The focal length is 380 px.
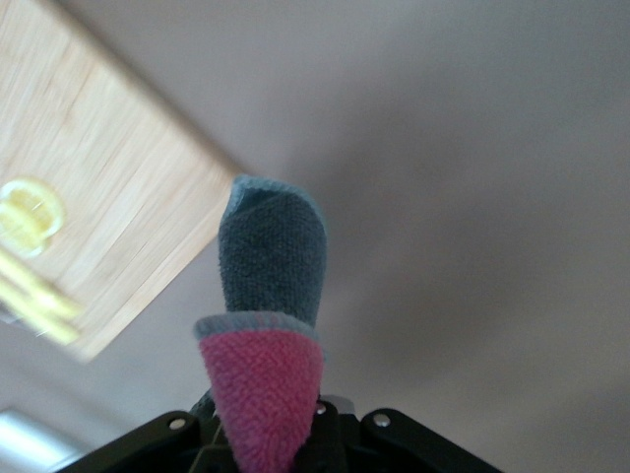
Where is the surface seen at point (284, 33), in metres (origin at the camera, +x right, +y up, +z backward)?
(-0.022, 0.140, -0.259)

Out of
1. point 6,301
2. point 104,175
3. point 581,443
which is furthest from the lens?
point 6,301

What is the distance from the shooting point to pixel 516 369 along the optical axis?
366mm

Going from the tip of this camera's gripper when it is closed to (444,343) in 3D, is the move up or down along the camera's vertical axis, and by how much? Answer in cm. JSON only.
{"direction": "down", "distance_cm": 4.2}

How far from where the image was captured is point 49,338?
47.3 centimetres

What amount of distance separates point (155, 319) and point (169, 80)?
0.836 feet

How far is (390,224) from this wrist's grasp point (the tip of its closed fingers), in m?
0.18

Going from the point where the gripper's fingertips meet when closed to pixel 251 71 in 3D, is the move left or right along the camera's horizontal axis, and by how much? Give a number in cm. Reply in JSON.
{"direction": "left", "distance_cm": 3.7}

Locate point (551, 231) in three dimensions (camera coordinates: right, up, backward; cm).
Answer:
(18.2, 0.5, -29.4)

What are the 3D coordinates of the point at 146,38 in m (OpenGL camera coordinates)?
(-0.126, 0.146, -0.277)

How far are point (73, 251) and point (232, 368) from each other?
0.35 metres

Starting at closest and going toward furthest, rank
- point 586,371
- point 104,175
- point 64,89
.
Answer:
point 64,89 < point 104,175 < point 586,371

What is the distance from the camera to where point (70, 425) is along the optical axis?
0.57 meters

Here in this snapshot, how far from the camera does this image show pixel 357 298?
1.171 ft

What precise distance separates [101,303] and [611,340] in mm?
496

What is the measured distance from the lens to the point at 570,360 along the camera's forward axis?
35.0cm

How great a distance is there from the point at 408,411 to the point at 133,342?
32.3 cm

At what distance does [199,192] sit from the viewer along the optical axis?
314 millimetres

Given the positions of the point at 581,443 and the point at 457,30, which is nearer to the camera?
the point at 457,30

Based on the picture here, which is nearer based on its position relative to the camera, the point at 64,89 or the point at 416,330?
the point at 64,89

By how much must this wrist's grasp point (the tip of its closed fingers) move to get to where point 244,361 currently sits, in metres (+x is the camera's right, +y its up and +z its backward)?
(-0.009, 0.027, 0.062)

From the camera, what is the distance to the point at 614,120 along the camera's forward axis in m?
0.25

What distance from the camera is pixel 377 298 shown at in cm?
35.3

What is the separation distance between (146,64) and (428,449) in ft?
1.01

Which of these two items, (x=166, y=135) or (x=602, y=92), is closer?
(x=602, y=92)

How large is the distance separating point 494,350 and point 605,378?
0.10m

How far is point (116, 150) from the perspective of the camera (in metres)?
0.31
